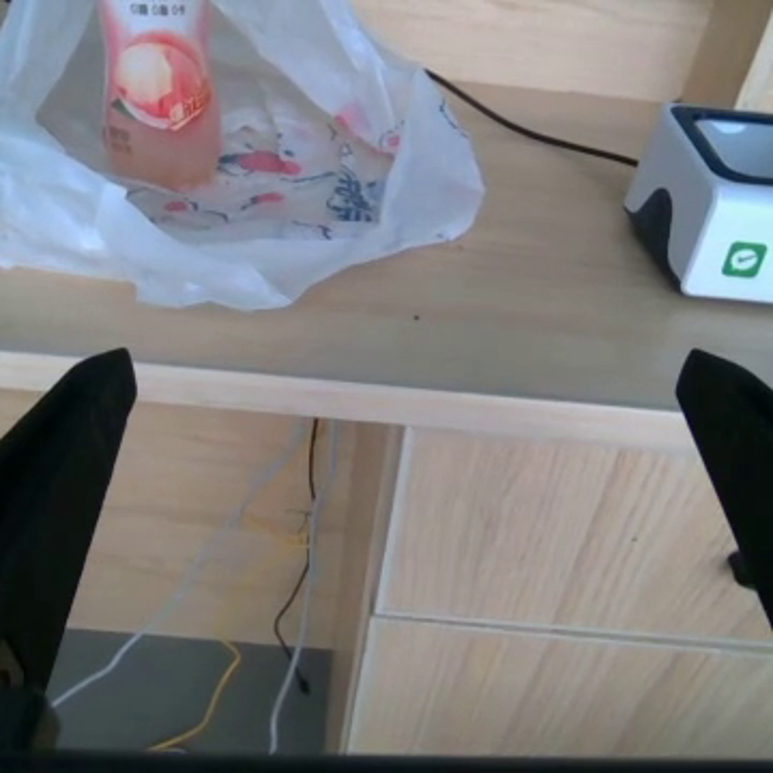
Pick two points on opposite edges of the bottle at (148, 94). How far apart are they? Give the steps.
Actual size ≈ 5.9 cm
Opposite edges: (107, 96), (214, 93)
Size in pixels = sqrt((214 - 107)^2 + (96 - 93)^2) = 107 px
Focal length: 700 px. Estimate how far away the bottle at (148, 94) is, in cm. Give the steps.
Depth = focal length * actual size / size in pixels = 700 * 5.9 / 107 = 38.6 cm
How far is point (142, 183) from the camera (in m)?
0.376
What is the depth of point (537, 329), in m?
0.316
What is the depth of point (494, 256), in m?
0.362
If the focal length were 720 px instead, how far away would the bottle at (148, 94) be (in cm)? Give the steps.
Depth = focal length * actual size / size in pixels = 720 * 5.9 / 107 = 39.7 cm
